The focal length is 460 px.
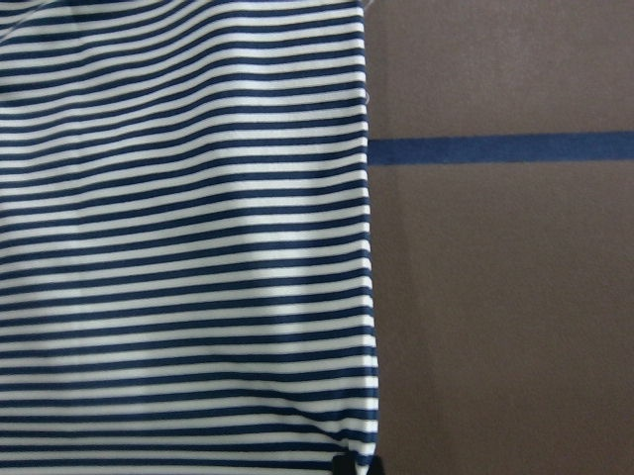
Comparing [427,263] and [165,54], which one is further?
[165,54]

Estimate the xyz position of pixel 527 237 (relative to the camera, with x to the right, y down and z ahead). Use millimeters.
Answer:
(73, 1, 160)

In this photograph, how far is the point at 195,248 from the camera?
0.584 feet

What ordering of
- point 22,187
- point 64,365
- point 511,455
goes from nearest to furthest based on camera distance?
point 511,455, point 64,365, point 22,187

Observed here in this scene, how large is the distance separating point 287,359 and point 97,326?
0.08 metres

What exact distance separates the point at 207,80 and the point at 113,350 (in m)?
0.11

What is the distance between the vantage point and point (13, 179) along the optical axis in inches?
7.78

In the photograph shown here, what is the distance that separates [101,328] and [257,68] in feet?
0.39

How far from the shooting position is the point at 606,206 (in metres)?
0.16

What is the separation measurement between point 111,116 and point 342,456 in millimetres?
165

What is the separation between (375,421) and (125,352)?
97 millimetres

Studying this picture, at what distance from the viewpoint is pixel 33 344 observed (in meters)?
0.18

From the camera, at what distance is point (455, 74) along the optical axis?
171 millimetres

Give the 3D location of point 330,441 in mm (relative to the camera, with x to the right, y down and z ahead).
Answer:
(4, 68, 151)

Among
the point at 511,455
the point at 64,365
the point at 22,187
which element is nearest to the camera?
the point at 511,455

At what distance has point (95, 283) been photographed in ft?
0.60

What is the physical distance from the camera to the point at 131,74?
201 mm

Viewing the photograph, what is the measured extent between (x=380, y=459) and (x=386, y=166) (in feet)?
0.34

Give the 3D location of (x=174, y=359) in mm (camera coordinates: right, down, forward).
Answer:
(-53, 46, 169)

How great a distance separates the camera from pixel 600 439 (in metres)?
0.15

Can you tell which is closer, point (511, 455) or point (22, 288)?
point (511, 455)

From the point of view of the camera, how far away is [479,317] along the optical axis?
0.524 feet
